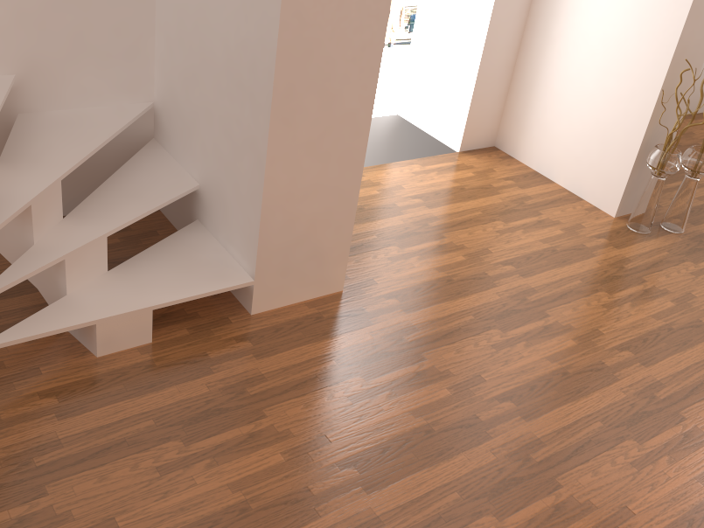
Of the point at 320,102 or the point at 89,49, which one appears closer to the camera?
the point at 320,102

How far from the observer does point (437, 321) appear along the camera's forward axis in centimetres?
365

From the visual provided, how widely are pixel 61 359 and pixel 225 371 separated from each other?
2.07ft

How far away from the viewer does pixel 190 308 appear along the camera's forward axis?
3.46 meters

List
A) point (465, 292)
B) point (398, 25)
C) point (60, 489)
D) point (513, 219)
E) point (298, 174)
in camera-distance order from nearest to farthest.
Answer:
point (60, 489) → point (298, 174) → point (465, 292) → point (513, 219) → point (398, 25)

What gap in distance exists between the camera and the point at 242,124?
3.18 meters

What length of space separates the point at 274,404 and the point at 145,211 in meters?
1.03

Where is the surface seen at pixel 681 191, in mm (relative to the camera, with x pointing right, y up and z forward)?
(2030, 450, 4727)

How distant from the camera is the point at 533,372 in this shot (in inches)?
135

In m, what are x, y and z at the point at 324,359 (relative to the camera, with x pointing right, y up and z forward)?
(-0.12, -0.40, 3.29)

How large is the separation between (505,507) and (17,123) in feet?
8.60

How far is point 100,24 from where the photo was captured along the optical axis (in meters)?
3.56

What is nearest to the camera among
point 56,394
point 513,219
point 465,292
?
point 56,394

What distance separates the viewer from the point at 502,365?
343 centimetres

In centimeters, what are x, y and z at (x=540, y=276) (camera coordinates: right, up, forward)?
(101, -7, 414)

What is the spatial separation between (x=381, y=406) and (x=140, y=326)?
1022 mm

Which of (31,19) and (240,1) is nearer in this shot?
(240,1)

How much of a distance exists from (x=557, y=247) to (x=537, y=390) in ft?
4.40

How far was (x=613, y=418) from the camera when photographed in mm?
3237

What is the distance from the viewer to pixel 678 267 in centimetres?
444

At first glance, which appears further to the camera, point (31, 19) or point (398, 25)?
point (398, 25)

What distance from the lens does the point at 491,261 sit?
4195 millimetres

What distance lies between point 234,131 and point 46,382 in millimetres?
1234
